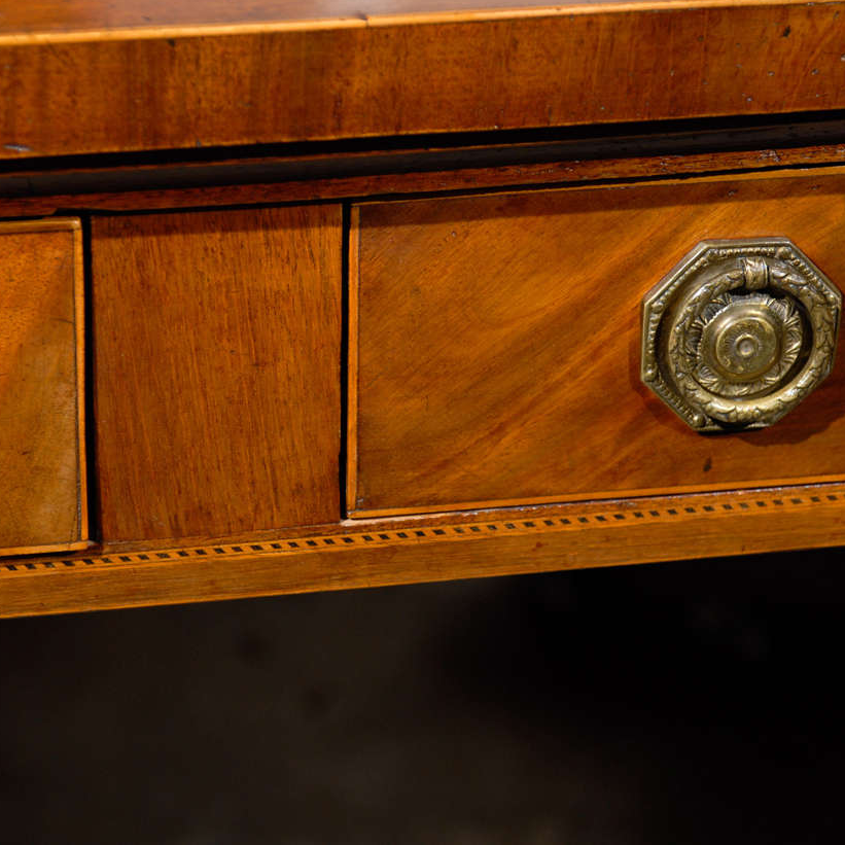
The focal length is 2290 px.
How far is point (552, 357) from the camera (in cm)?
60.6
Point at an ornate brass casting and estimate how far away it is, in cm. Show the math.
Location: (740, 332)
Edges: (659, 393), (819, 272)
Span in pixels = sqrt((819 - 659)^2 + (393 - 272)^2) = 201 px
Real span ≈ 5.3 cm
Depth = focal length * real span / span in pixels = 2290 * 5.3 / 201 = 60.4 cm
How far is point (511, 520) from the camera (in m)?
0.624
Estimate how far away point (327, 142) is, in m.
0.574
